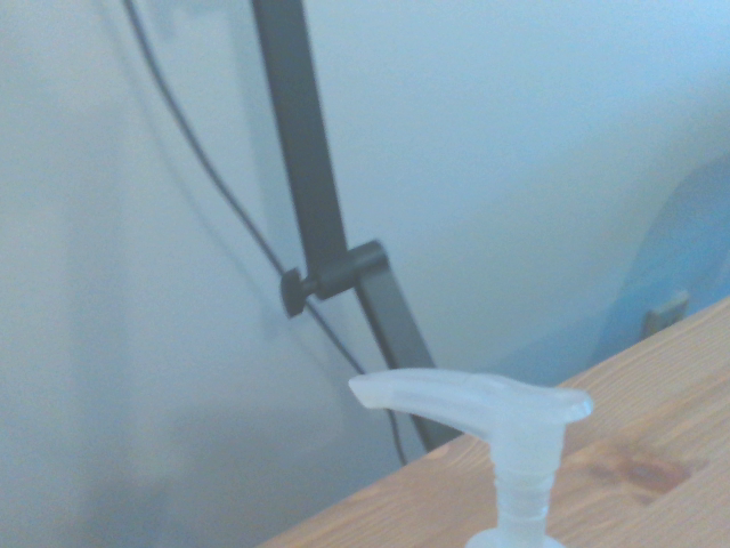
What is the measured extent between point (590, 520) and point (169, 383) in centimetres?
34.0

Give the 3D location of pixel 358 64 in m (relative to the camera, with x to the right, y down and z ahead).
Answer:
(-0.002, -0.152, 0.484)

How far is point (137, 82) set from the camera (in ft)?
1.372

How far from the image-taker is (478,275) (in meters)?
0.676

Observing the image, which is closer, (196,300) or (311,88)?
(311,88)

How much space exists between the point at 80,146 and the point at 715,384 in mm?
390

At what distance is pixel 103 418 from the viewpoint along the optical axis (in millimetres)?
530

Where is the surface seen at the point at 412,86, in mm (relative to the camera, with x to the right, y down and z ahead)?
(38, -146, 514)

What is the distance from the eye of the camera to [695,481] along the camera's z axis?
33.3 cm

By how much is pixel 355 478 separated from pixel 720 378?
17.40 inches

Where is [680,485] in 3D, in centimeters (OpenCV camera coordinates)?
(15.1, 9.7, 33.1)

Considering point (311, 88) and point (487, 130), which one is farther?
point (487, 130)

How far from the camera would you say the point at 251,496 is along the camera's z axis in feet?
2.169

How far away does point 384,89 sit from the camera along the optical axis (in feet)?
1.657

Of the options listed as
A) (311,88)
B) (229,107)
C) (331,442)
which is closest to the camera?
(311,88)

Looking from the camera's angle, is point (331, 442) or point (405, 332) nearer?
point (405, 332)

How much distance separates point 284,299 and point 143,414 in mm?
212

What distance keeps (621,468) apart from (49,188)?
0.359m

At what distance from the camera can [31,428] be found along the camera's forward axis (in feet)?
1.652

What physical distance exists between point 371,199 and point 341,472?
0.313m

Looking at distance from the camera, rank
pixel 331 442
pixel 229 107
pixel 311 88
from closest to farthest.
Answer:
1. pixel 311 88
2. pixel 229 107
3. pixel 331 442

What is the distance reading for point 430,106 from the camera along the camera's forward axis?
0.533 metres

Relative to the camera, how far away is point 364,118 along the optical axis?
0.511m
